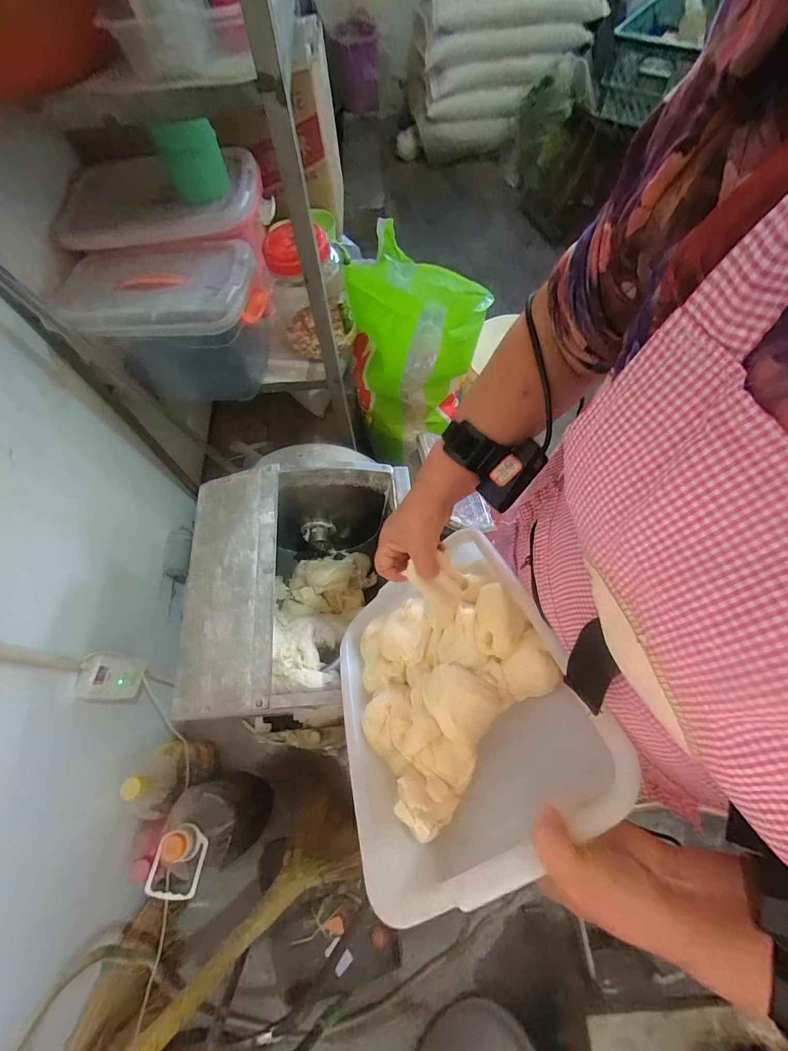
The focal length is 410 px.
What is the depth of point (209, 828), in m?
0.82
